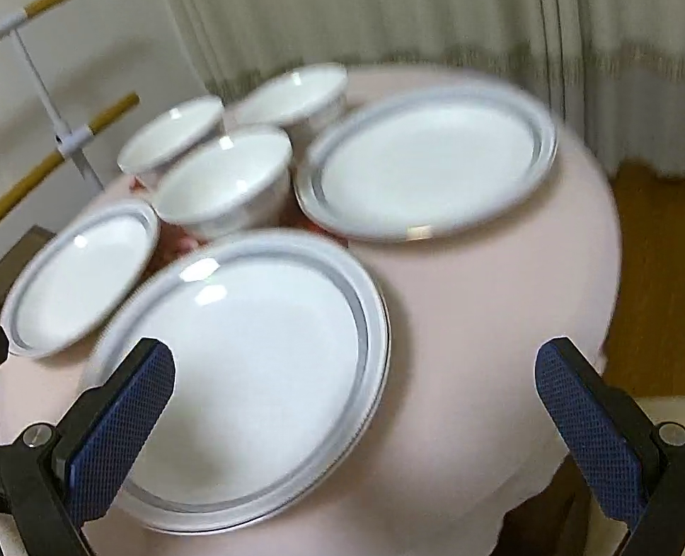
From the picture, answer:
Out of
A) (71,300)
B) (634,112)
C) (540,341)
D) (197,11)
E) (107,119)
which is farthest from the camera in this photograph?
(197,11)

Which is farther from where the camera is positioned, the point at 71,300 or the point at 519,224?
the point at 71,300

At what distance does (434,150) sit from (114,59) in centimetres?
163.4

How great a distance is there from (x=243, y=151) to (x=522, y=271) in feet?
0.798

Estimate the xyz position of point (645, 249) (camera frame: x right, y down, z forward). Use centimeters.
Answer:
(81.2, -4.9, 97.0)

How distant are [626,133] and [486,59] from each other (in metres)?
0.492

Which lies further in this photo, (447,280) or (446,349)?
(447,280)

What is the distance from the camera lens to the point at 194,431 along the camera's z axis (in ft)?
0.753

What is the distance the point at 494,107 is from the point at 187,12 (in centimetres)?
158.1

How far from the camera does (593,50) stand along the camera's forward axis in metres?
0.910

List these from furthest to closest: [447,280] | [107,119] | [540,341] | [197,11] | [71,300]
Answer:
[197,11]
[107,119]
[71,300]
[447,280]
[540,341]

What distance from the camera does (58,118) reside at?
1.122 metres

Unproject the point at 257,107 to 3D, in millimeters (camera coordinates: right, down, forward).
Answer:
(-88, -170, 412)

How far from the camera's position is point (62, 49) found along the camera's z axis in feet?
4.021

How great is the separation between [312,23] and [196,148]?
115.2 centimetres

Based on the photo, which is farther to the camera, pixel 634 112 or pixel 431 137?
pixel 634 112

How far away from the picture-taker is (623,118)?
40.38 inches

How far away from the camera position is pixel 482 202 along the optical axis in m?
0.299

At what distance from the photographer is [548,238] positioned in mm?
265

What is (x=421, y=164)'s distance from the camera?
0.359m

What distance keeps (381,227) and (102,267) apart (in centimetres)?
26.3

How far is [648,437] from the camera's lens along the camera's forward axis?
0.215 ft

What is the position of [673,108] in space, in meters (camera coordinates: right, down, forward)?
(0.946, -0.444, 0.906)
